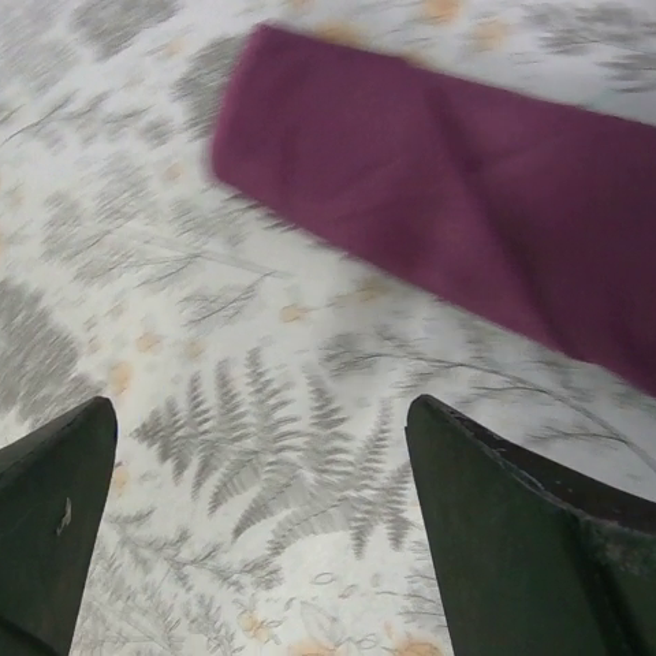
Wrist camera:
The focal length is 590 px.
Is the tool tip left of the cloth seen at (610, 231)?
Yes.
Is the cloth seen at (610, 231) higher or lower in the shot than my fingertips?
Higher.
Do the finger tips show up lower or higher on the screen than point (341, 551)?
Higher.
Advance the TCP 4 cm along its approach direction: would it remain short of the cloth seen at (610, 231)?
Yes.
